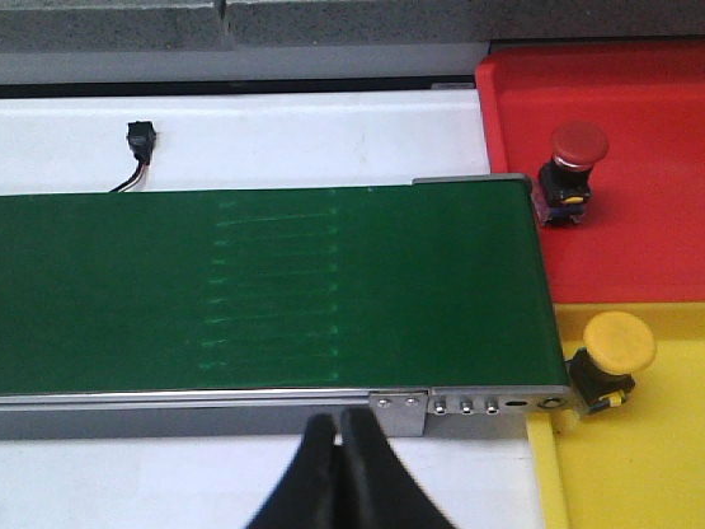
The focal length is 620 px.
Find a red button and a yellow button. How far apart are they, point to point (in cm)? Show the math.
Red button: pixel (577, 140), depth ≈ 42.3 cm
Yellow button: pixel (620, 342), depth ≈ 34.4 cm
Gap in the image plane ≈ 12.9 cm
Depth gap = 42.3 − 34.4 = 7.9 cm
Straight-line distance = √(gap in the image plane² + depth gap²) = √(12.9² + 7.9²) = 15.1 cm
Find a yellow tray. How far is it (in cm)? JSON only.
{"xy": [642, 480], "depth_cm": 37.6}
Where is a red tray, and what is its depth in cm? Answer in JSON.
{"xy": [659, 235], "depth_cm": 47.2}
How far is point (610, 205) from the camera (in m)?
0.490
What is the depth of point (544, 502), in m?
0.349
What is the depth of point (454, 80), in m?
0.573
